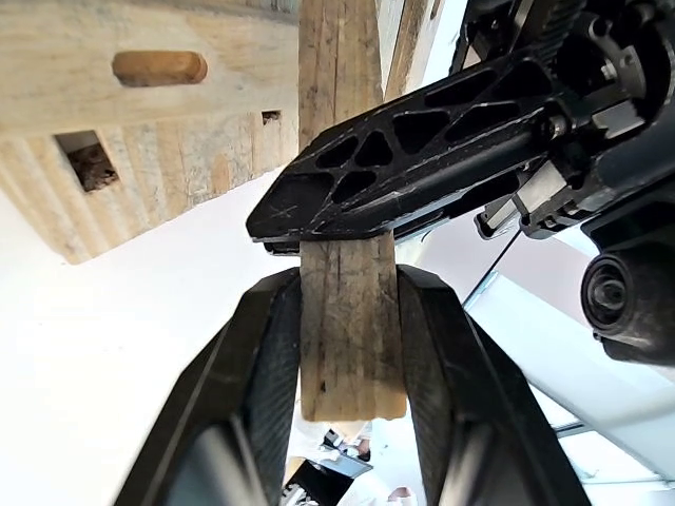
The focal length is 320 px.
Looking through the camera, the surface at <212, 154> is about 16.6 centimetres away.
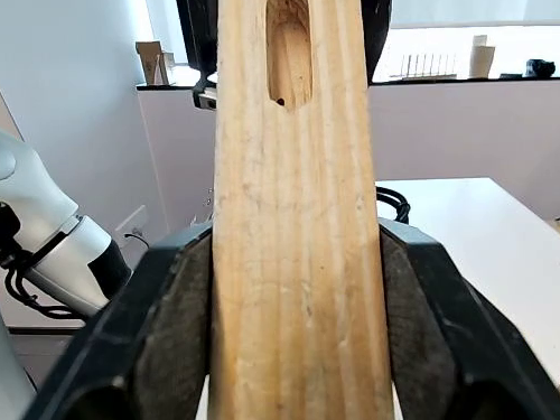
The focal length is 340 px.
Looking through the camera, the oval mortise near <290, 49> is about 10.3 centimetres away.
